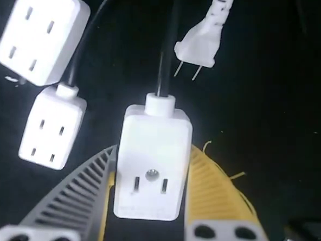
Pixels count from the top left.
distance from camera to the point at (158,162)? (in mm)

About 113 mm.

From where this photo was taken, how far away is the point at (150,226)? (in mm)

About 217 mm.

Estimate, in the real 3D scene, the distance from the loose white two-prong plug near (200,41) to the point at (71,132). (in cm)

About 9.3 cm.

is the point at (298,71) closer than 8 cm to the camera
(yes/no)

No.

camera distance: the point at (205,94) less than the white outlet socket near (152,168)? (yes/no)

No.

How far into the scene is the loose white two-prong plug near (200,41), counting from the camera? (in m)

About 0.133 m.

